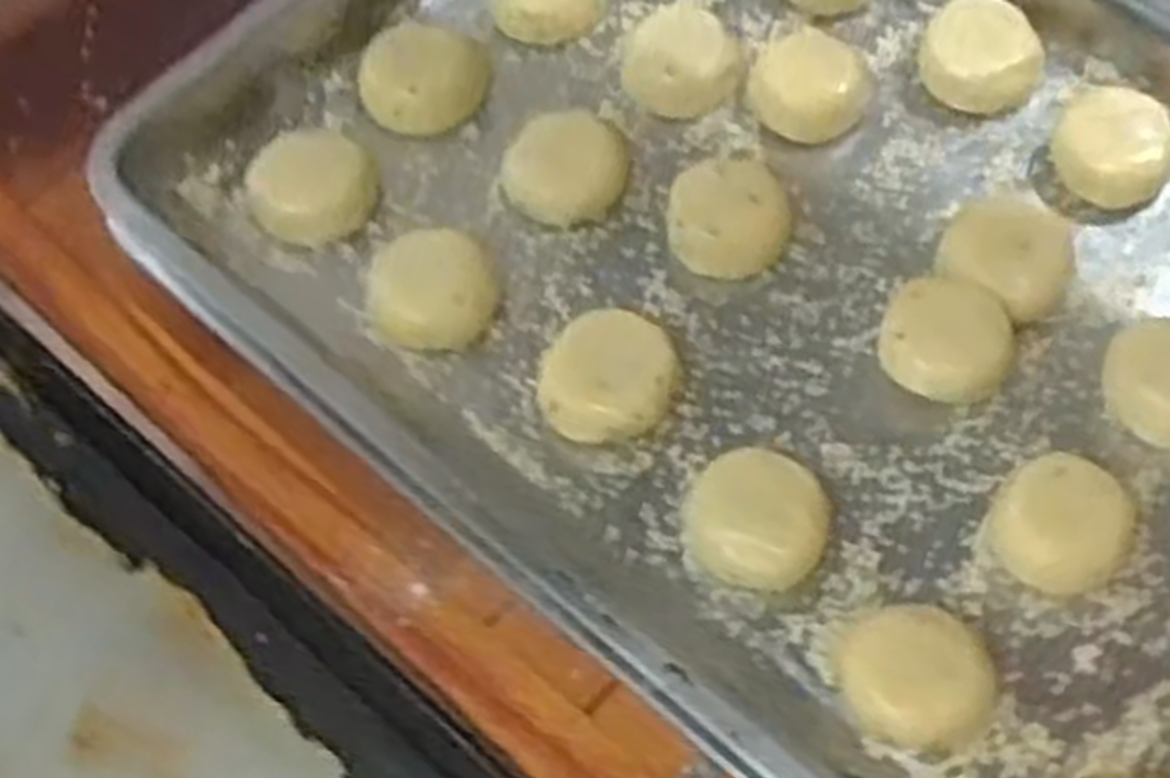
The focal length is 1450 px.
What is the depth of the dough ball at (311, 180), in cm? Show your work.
Opposite edges: (243, 187), (379, 187)
Actual size ≈ 6.2 cm
Size in the image = 379 − 243 = 136 px
Distance from the camera = focal length × actual size / size in the image = 1450 × 6.2 / 136 = 66.1 cm
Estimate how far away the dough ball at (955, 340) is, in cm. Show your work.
Opposite edges: (877, 340), (1015, 340)
Actual size ≈ 5.9 cm
Size in the image = 1015 − 877 = 138 px
Distance from the camera = focal length × actual size / size in the image = 1450 × 5.9 / 138 = 62.0 cm
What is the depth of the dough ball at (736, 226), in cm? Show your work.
Opposite edges: (665, 218), (792, 218)
Actual size ≈ 5.7 cm
Size in the image = 792 − 665 = 127 px
Distance from the camera = focal length × actual size / size in the image = 1450 × 5.7 / 127 = 65.1 cm
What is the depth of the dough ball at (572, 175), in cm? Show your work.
Opposite edges: (500, 168), (630, 168)
Actual size ≈ 6.0 cm
Size in the image = 630 − 500 = 130 px
Distance from the camera = focal length × actual size / size in the image = 1450 × 6.0 / 130 = 66.9 cm
